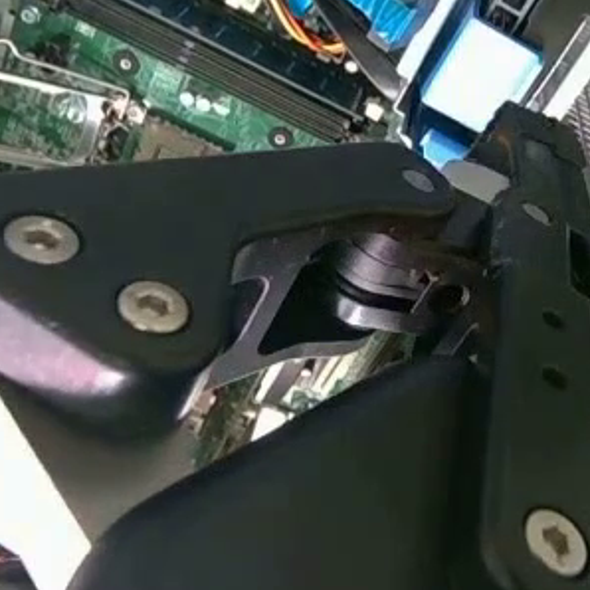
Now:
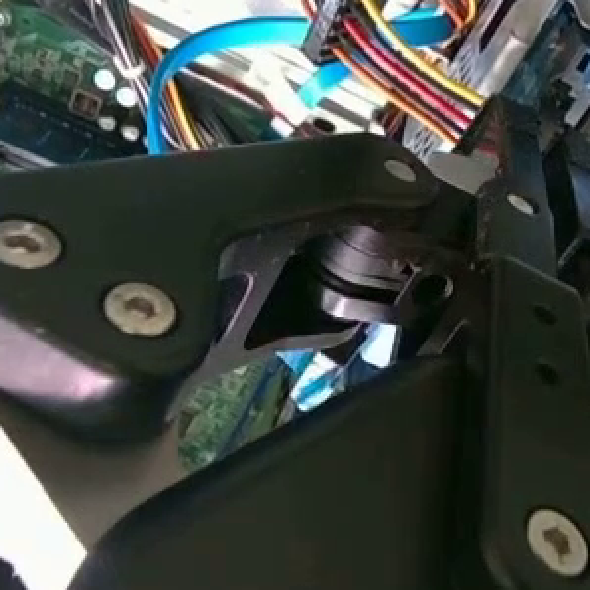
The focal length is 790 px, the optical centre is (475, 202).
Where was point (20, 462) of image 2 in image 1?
on the gripper
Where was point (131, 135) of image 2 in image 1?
out of view
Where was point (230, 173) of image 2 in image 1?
on the gripper
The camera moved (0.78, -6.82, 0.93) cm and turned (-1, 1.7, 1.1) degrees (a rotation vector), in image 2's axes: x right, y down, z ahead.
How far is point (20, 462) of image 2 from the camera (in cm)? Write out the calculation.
In image 1: it moves with the camera, so can't triangulate
Depth by eye ≈ 6.2 cm
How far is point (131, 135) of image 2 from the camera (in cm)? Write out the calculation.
In image 1: out of view, so can't triangulate
Depth by eye ≈ 30.6 cm
